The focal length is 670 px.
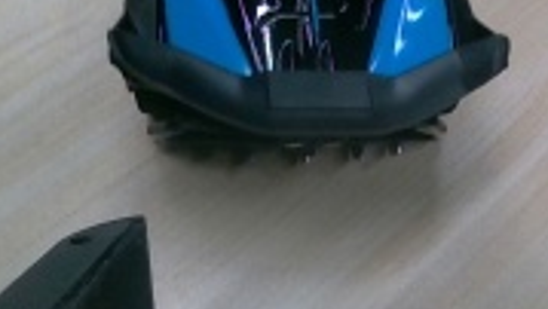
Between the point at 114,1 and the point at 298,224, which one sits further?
the point at 114,1

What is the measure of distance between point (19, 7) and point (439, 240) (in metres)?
0.107

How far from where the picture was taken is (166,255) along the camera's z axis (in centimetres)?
12.8

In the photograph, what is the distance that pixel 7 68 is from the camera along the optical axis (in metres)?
0.149

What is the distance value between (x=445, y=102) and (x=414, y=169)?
0.030 metres

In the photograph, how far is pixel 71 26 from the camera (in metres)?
0.156

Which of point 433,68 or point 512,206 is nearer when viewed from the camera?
point 433,68

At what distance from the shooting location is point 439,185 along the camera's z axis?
13.9 centimetres

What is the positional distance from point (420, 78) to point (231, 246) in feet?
0.160

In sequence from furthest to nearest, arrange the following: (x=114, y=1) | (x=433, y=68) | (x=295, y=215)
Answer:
(x=114, y=1)
(x=295, y=215)
(x=433, y=68)

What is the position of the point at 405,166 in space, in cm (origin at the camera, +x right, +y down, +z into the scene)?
(2.9, 0.3, 14.1)

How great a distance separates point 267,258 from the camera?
0.129 m

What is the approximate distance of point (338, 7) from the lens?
4.96 inches

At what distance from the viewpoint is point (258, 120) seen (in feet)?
0.362

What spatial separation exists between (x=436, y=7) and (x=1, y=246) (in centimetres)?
9.3

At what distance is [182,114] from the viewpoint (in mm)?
125

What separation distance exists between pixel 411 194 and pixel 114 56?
6.4 cm

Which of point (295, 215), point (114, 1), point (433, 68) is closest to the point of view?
point (433, 68)

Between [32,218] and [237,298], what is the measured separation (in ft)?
0.140

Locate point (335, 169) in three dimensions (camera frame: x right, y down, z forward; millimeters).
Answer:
(13, 3, 140)

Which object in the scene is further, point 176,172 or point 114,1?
point 114,1

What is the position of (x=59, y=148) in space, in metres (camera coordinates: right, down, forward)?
(-0.043, -0.001, 0.140)

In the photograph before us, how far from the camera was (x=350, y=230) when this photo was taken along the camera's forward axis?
133 millimetres
